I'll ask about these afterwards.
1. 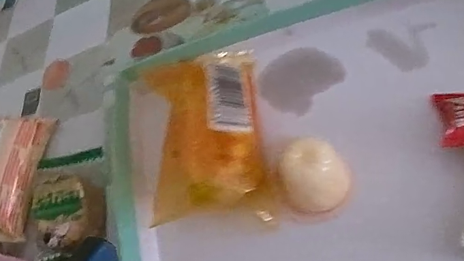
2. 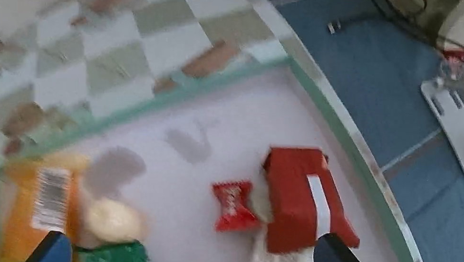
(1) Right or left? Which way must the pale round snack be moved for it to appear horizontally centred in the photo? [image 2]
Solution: right
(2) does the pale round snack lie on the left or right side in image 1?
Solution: right
